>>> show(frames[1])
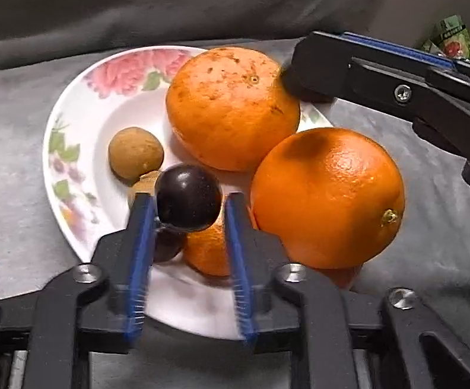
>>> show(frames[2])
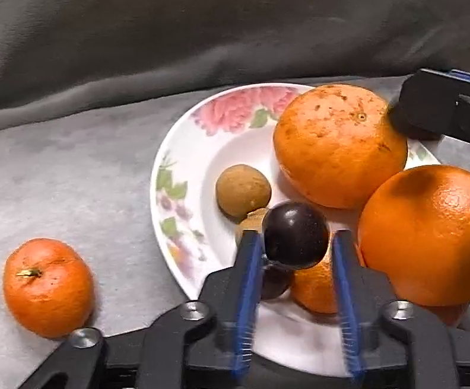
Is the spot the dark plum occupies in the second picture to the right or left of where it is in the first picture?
right
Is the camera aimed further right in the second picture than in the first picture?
no
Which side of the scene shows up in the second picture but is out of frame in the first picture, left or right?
left
